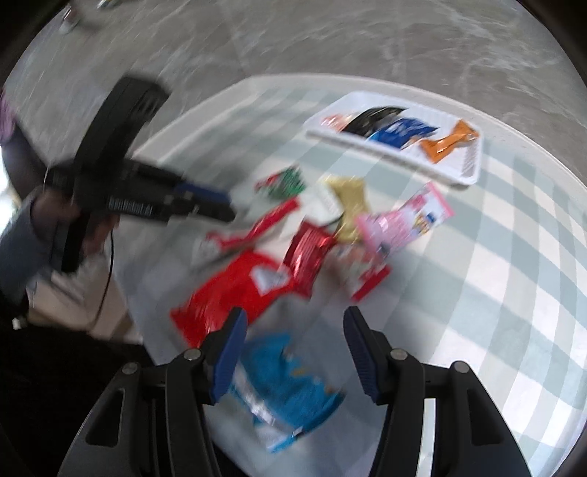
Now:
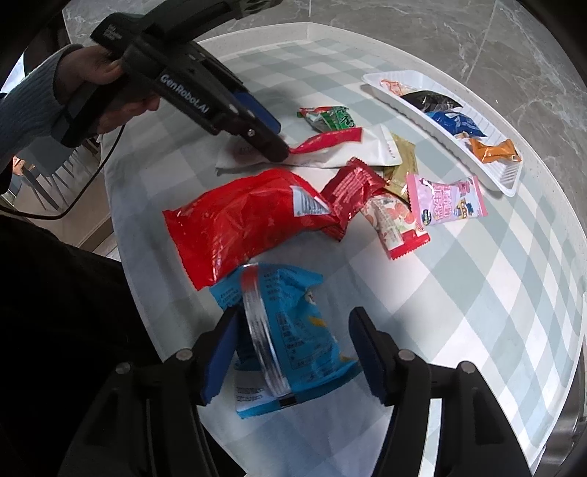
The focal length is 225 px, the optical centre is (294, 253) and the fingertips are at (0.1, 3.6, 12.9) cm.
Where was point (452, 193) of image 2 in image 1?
[404, 216]
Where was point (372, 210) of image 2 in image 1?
[330, 264]
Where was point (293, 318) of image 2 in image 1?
[277, 379]
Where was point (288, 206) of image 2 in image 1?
[255, 288]
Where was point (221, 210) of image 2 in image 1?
[208, 302]
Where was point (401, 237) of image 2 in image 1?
[361, 279]
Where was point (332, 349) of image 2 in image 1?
[316, 390]
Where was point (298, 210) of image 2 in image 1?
[262, 290]
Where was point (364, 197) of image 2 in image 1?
[320, 255]
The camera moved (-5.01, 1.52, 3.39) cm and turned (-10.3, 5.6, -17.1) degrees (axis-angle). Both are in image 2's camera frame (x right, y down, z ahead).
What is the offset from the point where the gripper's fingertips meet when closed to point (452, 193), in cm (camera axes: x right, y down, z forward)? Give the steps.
Match in image 1: (404, 216)
Lens distortion: too large to triangulate
Estimated depth ≈ 16.9 cm
Right of the camera ≈ 15.0 cm
Down from the camera ≈ -5.7 cm
Offset = (right, down, depth) - fingertips = (15.0, -5.7, 16.9) - (0.1, 3.6, 12.9) = (14.9, -9.3, 4.0) cm
Would closing now pinch that exact spot? no
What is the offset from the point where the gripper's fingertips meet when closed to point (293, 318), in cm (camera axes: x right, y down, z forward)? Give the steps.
Match in image 1: (277, 379)
Lens distortion: too large to triangulate
Estimated depth ≈ 11.7 cm
Right of the camera = (x - centre x) × depth / focal length = (293 - 294) × 11.7 / 225 = -0.1 cm
Down from the camera = (y - centre y) × depth / focal length = (318 - 253) × 11.7 / 225 = 3.4 cm
Offset = (right, down, depth) - fingertips = (-0.1, 3.4, 11.7) - (0.1, 3.6, 12.9) = (-0.2, -0.2, -1.2) cm
Would closing now pinch that exact spot? yes
